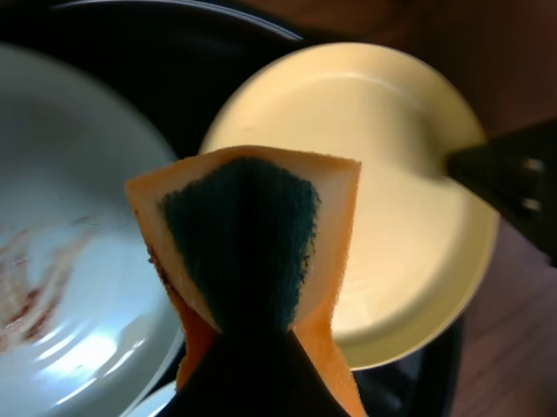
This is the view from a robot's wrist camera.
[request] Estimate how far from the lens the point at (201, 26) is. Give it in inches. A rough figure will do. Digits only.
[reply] 8
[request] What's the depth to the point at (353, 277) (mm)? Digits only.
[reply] 237
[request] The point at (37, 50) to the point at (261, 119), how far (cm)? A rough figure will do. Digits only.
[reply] 12
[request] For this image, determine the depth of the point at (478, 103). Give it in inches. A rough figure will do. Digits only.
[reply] 12
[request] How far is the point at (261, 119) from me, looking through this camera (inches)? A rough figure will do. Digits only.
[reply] 8
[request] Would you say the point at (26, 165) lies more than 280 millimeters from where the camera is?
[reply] No
